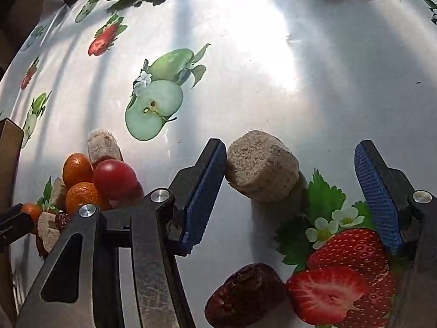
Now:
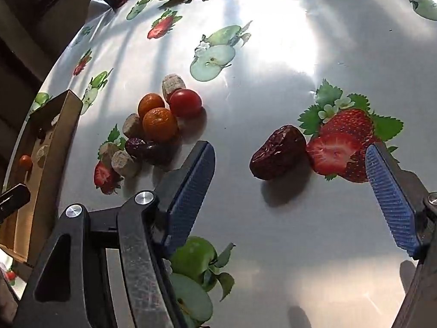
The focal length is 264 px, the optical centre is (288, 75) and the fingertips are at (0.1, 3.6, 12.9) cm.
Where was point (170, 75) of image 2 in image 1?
[96, 132]
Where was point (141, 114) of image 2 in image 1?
[66, 185]
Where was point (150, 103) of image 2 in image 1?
[74, 171]
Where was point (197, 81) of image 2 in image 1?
[133, 138]
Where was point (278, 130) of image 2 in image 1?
[244, 272]
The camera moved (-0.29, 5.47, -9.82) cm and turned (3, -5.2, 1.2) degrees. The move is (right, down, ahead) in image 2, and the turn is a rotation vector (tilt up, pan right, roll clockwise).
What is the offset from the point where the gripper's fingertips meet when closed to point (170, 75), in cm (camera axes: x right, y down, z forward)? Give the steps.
Match in image 1: (96, 132)
Lens distortion: too large to triangulate
Estimated depth ≈ 26.8 cm
Right of the camera ≈ -12.9 cm
Down from the camera ≈ 0.1 cm
Offset = (right, down, depth) − fingertips = (-12.9, 0.1, 26.8) − (0.1, 3.6, 12.9) = (-13.0, -3.5, 13.9) cm
Between the fingers? no
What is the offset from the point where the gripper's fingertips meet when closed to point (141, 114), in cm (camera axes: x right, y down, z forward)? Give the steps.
Match in image 1: (66, 185)
Lens distortion: too large to triangulate
Estimated depth ≈ 24.8 cm
Right of the camera ≈ -15.7 cm
Down from the camera ≈ 4.2 cm
Offset = (right, down, depth) − fingertips = (-15.7, 4.2, 24.8) − (0.1, 3.6, 12.9) = (-15.8, 0.6, 11.9) cm
Between the fingers? no
